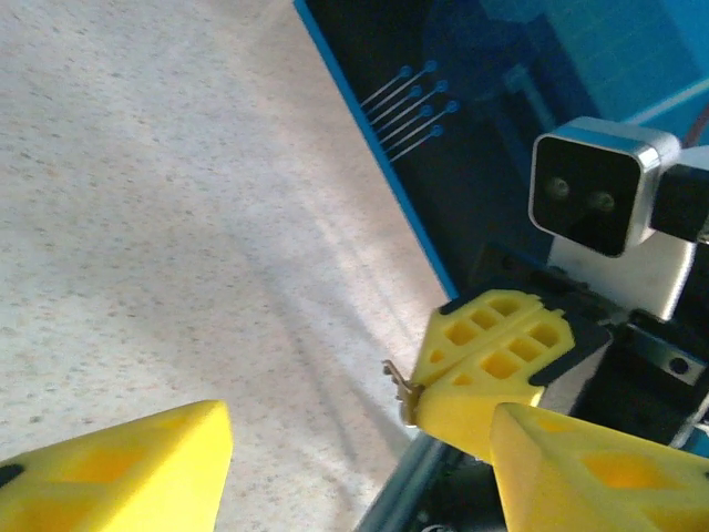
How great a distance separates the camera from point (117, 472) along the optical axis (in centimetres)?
7.1

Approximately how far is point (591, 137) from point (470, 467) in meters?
0.38

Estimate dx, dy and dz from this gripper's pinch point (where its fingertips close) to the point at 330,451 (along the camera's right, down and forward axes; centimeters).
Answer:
(-2.1, 12.2, 26.7)

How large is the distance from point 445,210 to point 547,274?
1.775ft

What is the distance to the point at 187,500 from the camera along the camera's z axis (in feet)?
0.24

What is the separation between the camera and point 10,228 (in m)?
0.24

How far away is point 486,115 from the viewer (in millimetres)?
653

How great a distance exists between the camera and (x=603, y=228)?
15.8cm

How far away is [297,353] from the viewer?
37.8 cm

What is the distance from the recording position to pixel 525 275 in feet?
0.63

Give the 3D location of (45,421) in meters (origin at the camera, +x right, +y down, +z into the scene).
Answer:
(-0.159, 0.081, 0.220)

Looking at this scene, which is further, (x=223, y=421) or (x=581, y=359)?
(x=581, y=359)

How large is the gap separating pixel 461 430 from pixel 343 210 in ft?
1.40

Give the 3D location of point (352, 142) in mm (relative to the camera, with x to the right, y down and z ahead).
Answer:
(-2, -184, 647)

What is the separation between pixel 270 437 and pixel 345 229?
271 mm

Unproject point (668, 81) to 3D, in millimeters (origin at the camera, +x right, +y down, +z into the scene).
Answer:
(397, -232, 539)

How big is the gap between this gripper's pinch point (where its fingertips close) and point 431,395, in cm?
5.0

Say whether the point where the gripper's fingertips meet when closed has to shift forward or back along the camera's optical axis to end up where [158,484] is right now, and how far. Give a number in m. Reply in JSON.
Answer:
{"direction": "back", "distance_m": 0.031}

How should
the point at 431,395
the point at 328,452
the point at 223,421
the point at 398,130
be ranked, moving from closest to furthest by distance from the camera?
the point at 223,421 → the point at 431,395 → the point at 328,452 → the point at 398,130

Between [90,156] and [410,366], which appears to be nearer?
[90,156]

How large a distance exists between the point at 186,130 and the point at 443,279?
46.4cm

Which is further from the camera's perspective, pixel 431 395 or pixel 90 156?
pixel 90 156

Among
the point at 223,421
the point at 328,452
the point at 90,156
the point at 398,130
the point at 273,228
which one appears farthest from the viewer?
the point at 398,130

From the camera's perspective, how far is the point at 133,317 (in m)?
0.28

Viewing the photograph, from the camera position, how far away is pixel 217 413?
3.36 inches

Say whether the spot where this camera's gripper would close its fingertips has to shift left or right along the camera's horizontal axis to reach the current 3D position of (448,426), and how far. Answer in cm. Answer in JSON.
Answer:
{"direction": "right", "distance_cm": 2.9}

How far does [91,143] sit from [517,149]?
0.55 metres
